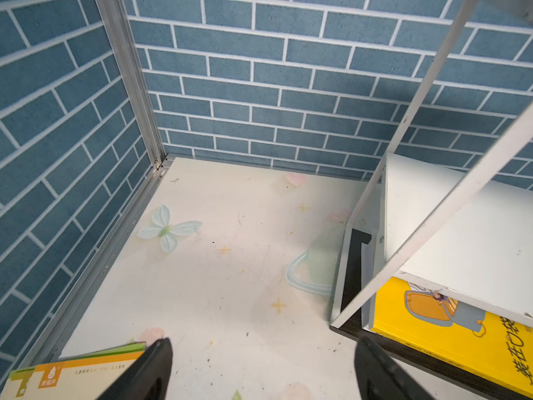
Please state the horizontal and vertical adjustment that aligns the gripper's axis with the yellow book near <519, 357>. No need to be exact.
29 cm right / 16 cm down

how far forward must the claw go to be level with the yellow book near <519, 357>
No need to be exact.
About 9 cm

